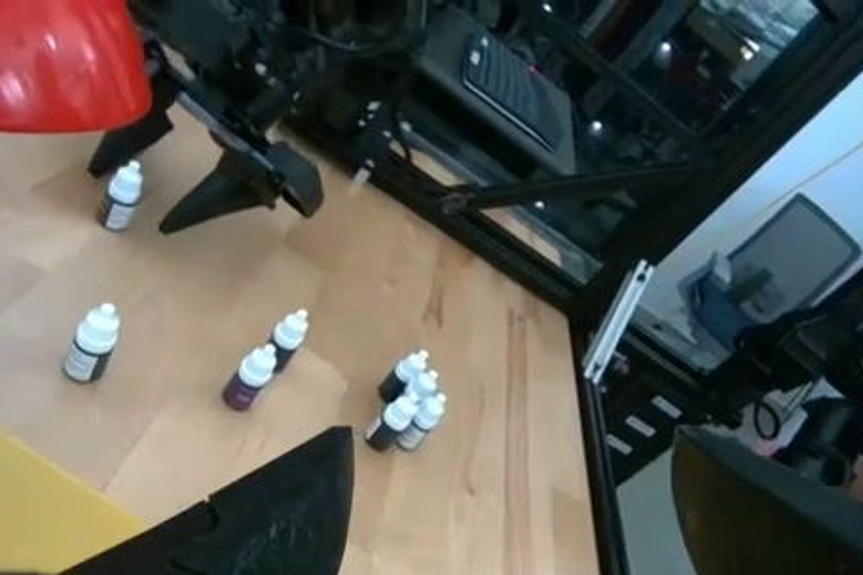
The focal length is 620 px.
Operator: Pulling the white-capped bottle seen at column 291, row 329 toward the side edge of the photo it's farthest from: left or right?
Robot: Right.
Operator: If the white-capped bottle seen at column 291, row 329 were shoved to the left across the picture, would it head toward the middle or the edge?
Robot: The edge.
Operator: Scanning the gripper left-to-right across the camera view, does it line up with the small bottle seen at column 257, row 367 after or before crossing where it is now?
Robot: Before.
